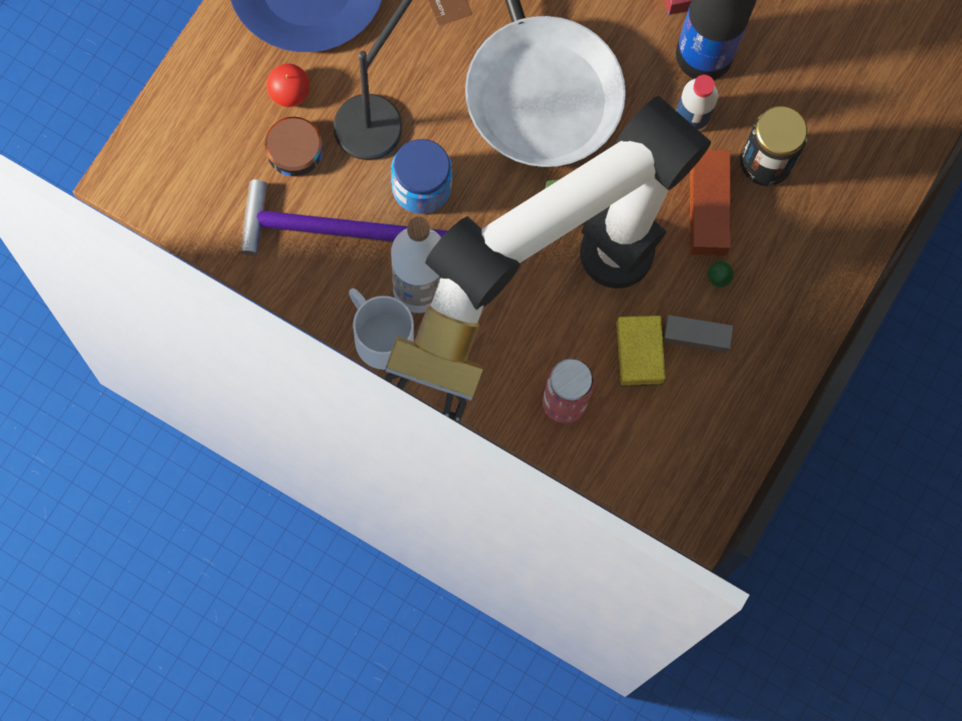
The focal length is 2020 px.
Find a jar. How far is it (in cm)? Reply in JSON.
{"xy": [774, 146], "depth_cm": 290.6}
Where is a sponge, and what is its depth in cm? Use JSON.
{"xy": [640, 351], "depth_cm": 293.9}
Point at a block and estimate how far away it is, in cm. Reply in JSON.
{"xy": [697, 333], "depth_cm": 295.9}
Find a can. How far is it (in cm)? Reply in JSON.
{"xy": [293, 146], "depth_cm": 299.9}
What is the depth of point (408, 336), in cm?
296.7
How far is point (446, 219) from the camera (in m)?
3.02
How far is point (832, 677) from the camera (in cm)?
367.4
